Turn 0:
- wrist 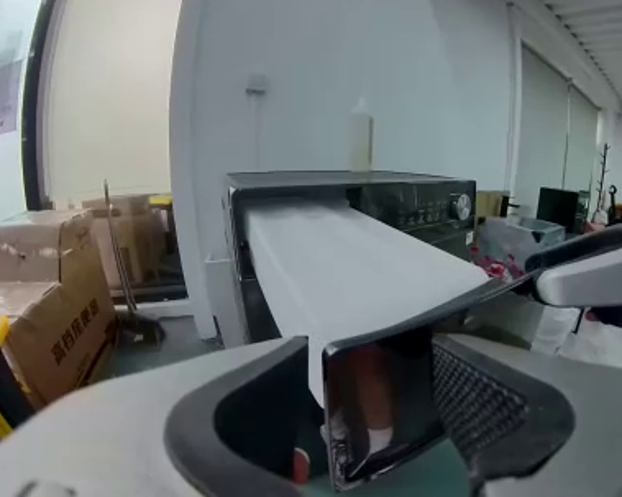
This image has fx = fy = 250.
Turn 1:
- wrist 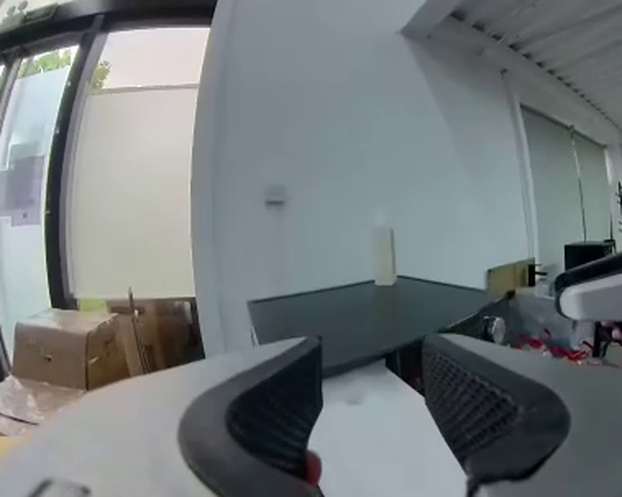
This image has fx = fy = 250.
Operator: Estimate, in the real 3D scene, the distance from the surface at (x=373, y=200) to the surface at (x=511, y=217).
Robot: 119.5 centimeters.
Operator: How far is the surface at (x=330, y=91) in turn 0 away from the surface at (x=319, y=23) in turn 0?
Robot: 35.2 centimeters.
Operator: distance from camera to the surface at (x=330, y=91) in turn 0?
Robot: 106.7 centimeters.
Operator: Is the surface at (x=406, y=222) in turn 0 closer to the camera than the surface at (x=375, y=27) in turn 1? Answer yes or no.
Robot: Yes.
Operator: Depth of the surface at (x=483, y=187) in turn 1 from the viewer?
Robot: 138.9 centimeters.
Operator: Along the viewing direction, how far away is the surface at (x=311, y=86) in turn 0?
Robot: 104.0 centimeters.
